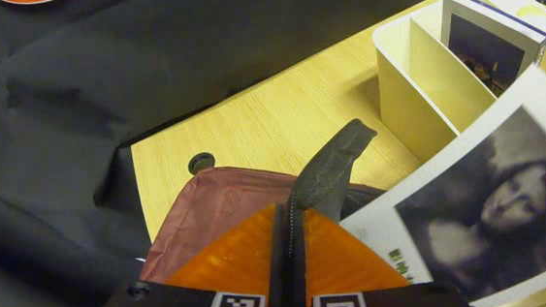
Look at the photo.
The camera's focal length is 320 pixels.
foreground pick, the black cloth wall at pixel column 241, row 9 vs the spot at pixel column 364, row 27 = black cloth wall at pixel column 241, row 9
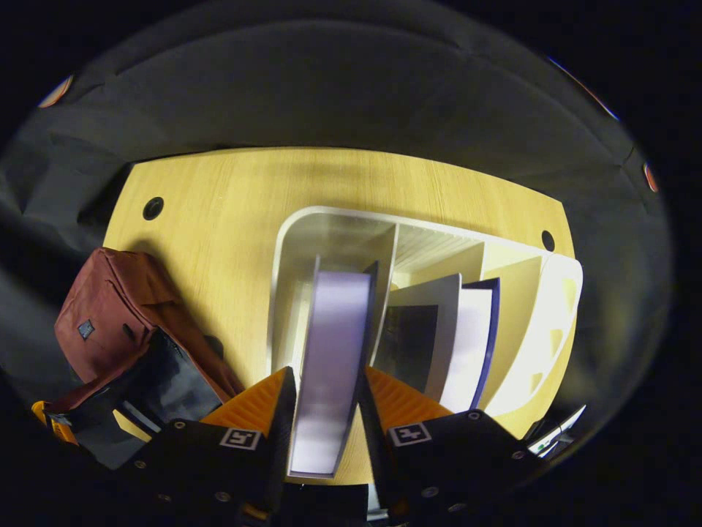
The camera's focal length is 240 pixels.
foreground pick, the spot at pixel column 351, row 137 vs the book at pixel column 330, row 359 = book at pixel column 330, row 359
